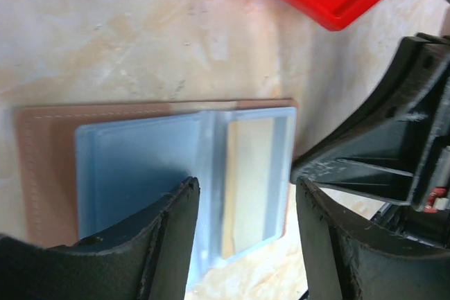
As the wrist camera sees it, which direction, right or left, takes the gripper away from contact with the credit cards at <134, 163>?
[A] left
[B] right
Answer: [B]
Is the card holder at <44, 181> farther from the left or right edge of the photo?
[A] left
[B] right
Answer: [B]
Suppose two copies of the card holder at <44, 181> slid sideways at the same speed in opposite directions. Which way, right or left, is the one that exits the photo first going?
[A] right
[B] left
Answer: [B]
